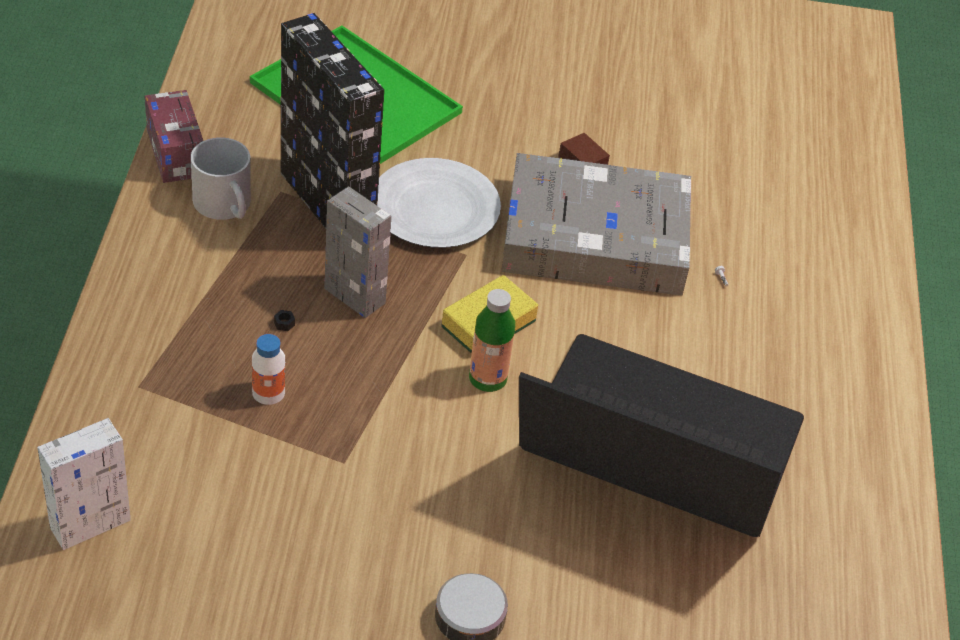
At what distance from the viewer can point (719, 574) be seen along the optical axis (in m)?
2.123

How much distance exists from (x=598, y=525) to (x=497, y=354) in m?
0.262

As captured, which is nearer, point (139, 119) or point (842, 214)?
point (842, 214)

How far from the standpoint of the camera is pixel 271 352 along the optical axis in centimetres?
218.2

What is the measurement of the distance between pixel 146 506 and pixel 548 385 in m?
0.524

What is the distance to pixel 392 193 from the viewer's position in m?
2.533

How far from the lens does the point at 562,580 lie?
2.096 m

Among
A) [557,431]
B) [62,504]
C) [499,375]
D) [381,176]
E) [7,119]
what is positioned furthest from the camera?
[7,119]

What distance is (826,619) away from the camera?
2091 millimetres

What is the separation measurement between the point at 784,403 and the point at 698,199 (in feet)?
1.344

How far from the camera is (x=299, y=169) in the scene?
2.485 metres

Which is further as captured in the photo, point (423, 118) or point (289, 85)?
point (423, 118)

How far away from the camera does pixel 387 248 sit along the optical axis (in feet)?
7.570

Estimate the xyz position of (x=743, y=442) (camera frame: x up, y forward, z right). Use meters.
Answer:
(-0.162, 2.258, 0.348)

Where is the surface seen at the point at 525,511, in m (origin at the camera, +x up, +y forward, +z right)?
(-0.242, 2.163, 0.058)

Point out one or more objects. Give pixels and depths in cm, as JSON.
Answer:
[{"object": "bottle", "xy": [268, 370], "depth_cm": 219.7}, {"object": "block", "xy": [583, 150], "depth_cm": 260.6}]

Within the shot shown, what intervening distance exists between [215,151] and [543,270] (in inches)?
20.01

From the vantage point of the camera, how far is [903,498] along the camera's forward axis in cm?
223.2
